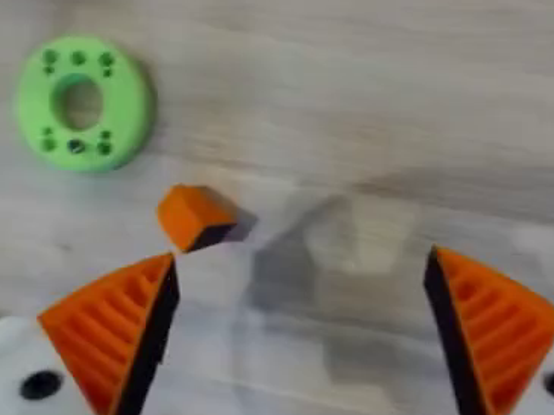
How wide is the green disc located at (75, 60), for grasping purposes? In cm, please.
9 cm, roughly.
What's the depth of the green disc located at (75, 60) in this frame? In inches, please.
Roughly 14 in.
